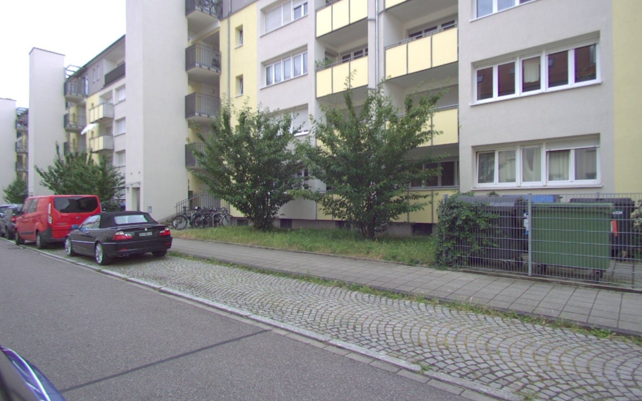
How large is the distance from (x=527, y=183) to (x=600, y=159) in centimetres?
192

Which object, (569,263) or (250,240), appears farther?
(250,240)

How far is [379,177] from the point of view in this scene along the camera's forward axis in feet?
33.3

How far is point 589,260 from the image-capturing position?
603 cm

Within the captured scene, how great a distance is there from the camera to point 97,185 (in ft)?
88.8

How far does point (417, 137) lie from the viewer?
1112 centimetres

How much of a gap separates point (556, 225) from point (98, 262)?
416 inches

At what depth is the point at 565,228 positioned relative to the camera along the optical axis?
6.26 metres

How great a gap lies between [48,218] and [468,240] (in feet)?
45.4

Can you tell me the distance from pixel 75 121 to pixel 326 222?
1484 inches

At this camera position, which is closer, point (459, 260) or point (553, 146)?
point (459, 260)

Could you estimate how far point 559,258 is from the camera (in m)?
6.34

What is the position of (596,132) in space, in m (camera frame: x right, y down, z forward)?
(7.59, -1.83, 9.94)

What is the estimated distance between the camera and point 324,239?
445 inches

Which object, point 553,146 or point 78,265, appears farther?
point 553,146

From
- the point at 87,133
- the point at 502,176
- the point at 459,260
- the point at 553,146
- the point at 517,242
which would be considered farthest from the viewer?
the point at 87,133

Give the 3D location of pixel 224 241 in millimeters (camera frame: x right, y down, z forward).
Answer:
(-3388, 1404, 12836)

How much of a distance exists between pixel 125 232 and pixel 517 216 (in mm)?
9146

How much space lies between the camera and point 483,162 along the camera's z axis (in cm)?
1239

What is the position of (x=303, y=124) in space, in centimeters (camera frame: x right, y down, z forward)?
(-77, -328, 1610)

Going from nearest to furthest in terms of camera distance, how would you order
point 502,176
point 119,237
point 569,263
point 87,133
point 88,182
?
point 569,263
point 119,237
point 502,176
point 88,182
point 87,133

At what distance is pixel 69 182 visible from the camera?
87.1 feet

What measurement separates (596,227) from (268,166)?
10825mm
